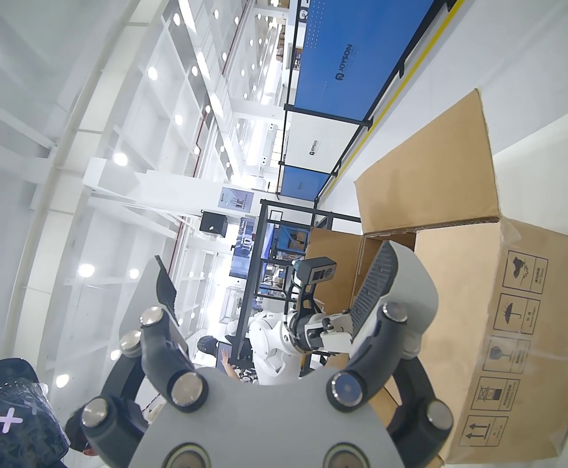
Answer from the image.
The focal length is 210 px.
Compute the depth of the box at (x=465, y=284) in camera coordinates. Use metres.

roughly 0.20 m

For this image, is the camera closer to the surface at (x=437, y=283) or not, when compared with the surface at (x=89, y=150)? Write 1 for yes and 0 for no.

1

Which is farther from the spot the photo was taken from, the surface at (x=330, y=212) or the surface at (x=106, y=89)?

the surface at (x=106, y=89)

For the surface at (x=360, y=68) and the surface at (x=146, y=317), which is farther from the camera?

the surface at (x=360, y=68)

The surface at (x=337, y=25) — depth? Use metres.

roughly 1.75 m

How far does the box at (x=465, y=284) sit from the surface at (x=437, y=283)? Use metres.

roughly 0.04 m

